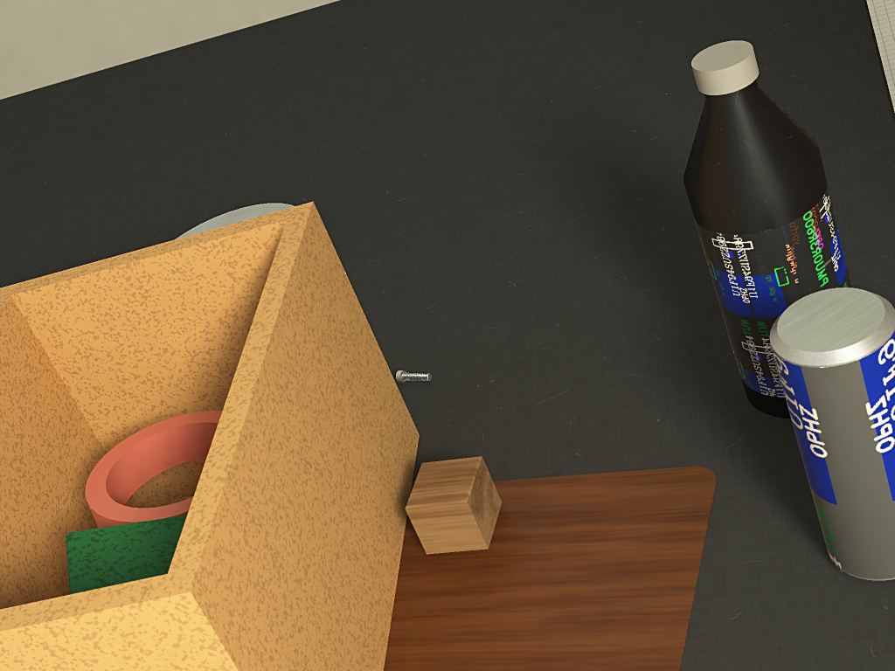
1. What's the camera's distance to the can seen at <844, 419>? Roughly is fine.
61 cm
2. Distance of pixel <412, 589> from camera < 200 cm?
yes
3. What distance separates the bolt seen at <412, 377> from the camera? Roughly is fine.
93 cm
